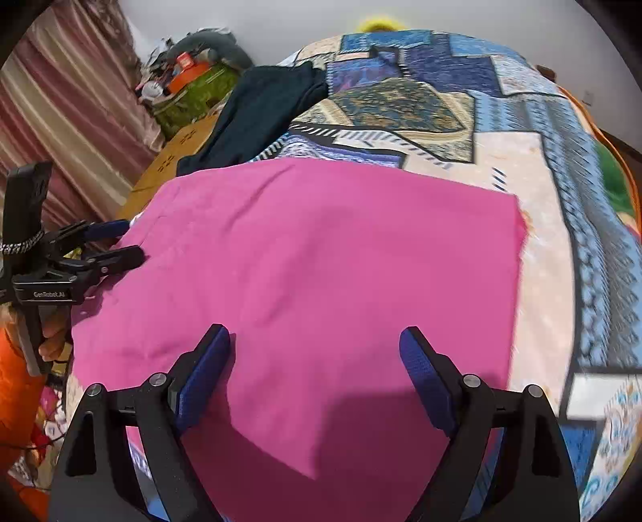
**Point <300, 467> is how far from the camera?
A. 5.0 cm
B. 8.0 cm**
B

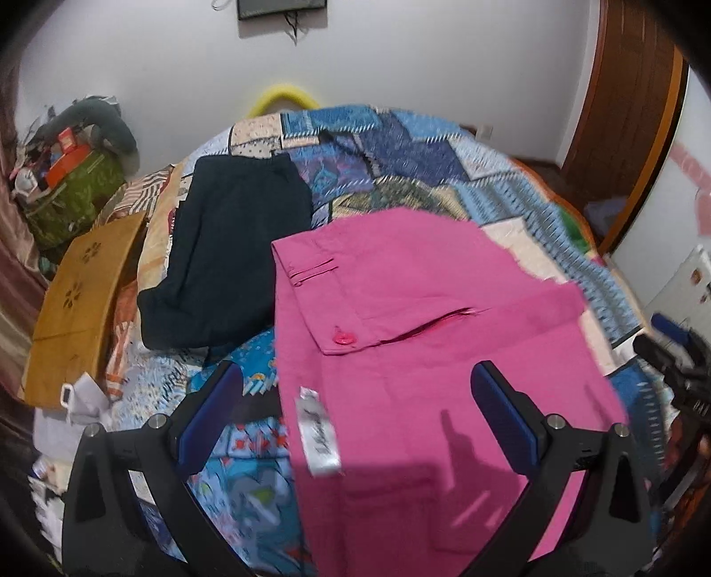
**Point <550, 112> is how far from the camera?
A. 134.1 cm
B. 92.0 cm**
A

